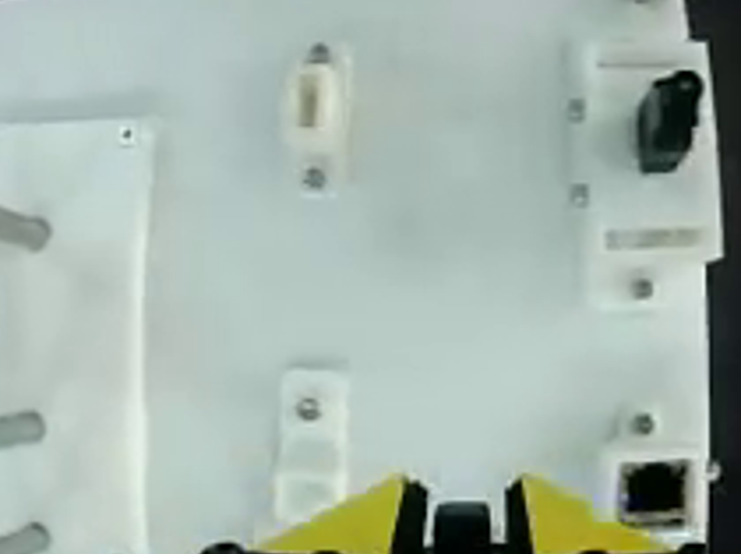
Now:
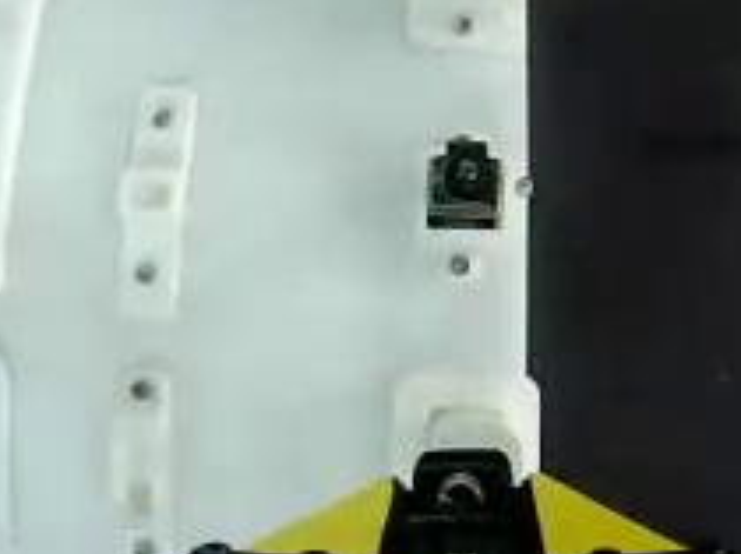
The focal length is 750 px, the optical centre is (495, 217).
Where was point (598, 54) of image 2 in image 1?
out of view
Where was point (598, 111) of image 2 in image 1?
out of view
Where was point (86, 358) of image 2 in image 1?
out of view
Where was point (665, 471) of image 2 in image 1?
out of view
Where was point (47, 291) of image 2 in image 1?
out of view
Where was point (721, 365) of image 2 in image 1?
out of view
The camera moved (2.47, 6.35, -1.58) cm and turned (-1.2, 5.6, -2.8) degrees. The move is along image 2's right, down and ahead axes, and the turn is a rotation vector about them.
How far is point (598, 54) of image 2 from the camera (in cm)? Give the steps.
Match in image 1: out of view, so can't triangulate
Depth: about 20.5 cm
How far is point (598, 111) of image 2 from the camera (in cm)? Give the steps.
Match in image 1: out of view, so can't triangulate
Depth: about 20.2 cm
